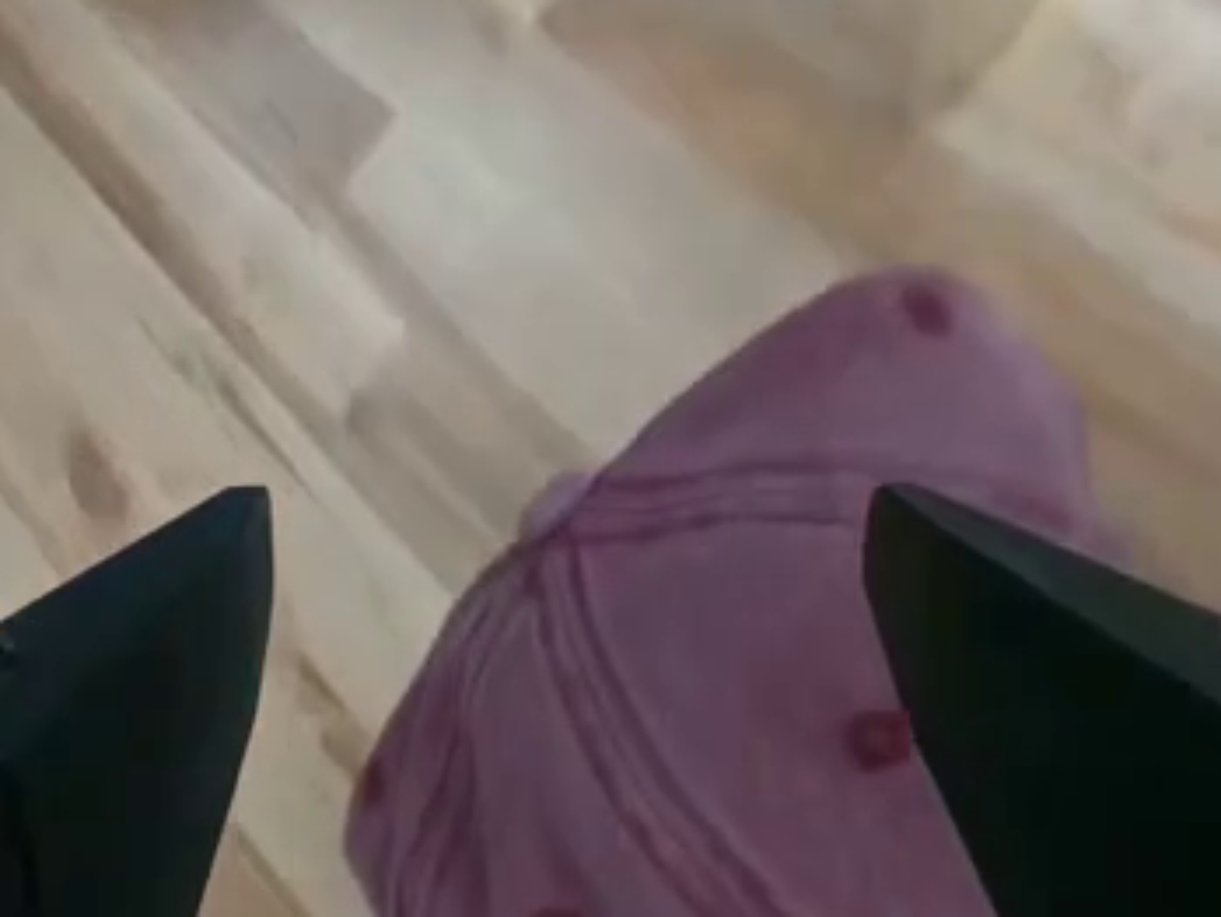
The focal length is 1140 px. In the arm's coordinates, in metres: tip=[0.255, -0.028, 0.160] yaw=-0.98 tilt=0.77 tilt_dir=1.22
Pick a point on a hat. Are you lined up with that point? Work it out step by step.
Hat: pixel (760, 666)
Spot straight below the gripper: (802, 557)
Error right in the picture ~ -0.006 m
Error up in the picture ~ -0.016 m
Picture right, in the arm's axes = (cos(yaw), sin(yaw)) = (cos(-0.98), sin(-0.98)) = (0.557, -0.830)
Picture up, in the arm's axes = (-sin(yaw), cos(yaw)) = (0.830, 0.557)
Move = error right * picture right + error up * picture up = -0.006 * (0.557, -0.830) + (-0.016) * (0.830, 0.557) = (-0.017, -0.004) m
New position = tip + move = (0.255, -0.028) + (-0.017, -0.004) = (0.238, -0.032) m
Distance to move = sqrt((-0.017)**2 + (-0.004)**2) = 0.017 m
Lined up (within 0.02 m)? 0.017 < 0.02, so yes
